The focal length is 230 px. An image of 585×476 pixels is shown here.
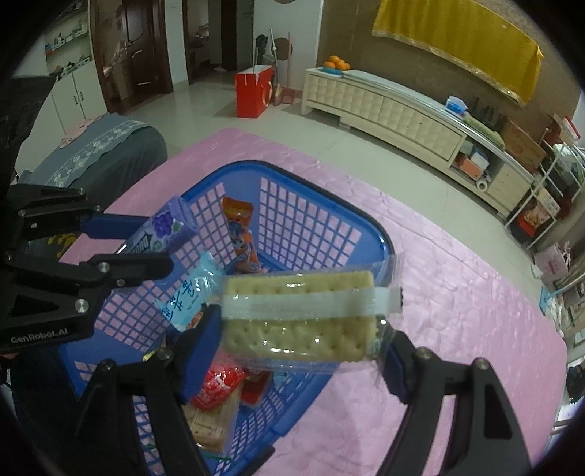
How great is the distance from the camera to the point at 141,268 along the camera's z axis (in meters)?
0.103

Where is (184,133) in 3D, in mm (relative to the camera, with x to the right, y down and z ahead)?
(-778, -818, 1303)

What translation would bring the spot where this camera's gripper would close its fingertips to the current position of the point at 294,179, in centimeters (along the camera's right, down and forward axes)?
(0.0, -9.8, 6.5)

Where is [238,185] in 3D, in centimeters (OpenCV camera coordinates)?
(-5.5, -6.4, 21.4)

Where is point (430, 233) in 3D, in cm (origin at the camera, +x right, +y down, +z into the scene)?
(24.2, -2.8, 34.3)

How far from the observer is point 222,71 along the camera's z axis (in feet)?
7.997

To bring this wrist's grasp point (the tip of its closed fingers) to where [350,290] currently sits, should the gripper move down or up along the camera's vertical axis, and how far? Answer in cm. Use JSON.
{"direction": "up", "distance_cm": 1.9}

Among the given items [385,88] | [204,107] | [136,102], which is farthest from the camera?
[136,102]

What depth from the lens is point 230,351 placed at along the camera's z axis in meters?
0.101

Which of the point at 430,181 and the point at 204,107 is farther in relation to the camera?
the point at 204,107

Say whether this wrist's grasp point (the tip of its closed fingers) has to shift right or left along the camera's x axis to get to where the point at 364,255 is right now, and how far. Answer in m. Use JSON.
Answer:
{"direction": "right", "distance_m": 0.059}

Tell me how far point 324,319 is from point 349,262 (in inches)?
4.82

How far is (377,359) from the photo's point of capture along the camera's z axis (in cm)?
8.1

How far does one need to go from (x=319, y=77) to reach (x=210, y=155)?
1.282m

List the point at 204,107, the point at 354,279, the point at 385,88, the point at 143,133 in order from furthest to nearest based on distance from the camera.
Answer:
1. the point at 204,107
2. the point at 385,88
3. the point at 143,133
4. the point at 354,279

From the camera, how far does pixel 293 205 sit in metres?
0.210

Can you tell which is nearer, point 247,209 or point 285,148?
point 247,209

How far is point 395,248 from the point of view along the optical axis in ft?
1.047

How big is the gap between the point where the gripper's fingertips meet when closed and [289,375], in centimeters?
8.6

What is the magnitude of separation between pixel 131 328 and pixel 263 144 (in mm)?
423

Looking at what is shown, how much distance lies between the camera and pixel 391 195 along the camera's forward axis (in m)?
1.049

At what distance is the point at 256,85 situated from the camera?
3.900 feet

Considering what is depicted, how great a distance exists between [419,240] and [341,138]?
3.998 ft

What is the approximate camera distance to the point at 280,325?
0.098 metres

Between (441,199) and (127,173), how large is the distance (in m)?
1.493

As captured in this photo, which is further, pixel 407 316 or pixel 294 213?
pixel 407 316
